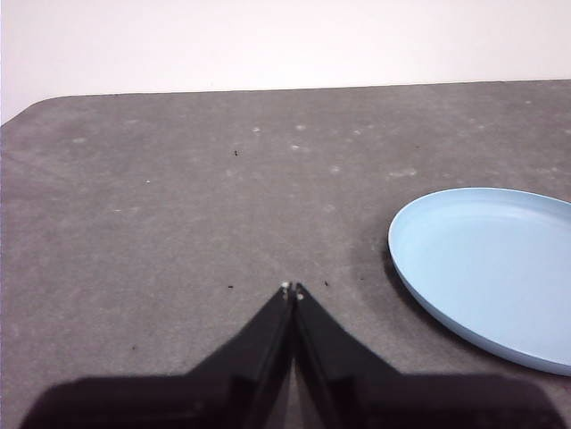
- Tell me how far into the scene point <180, 55> sits, measured from the camera. I need it in inches. Round it.
- ~28 in.
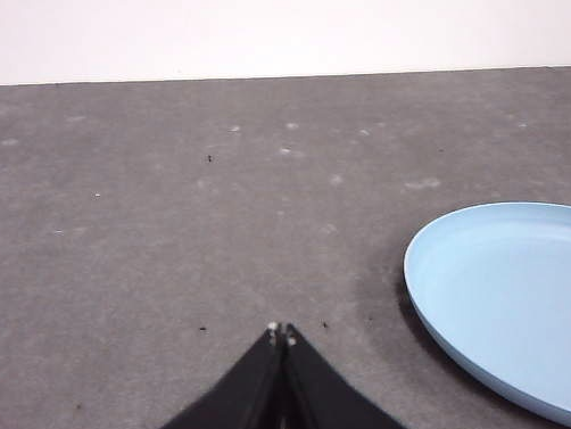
- Tell me how far into the scene point <77, 366> sits, measured from the camera. I need it in inches. Round it.
- ~11 in.
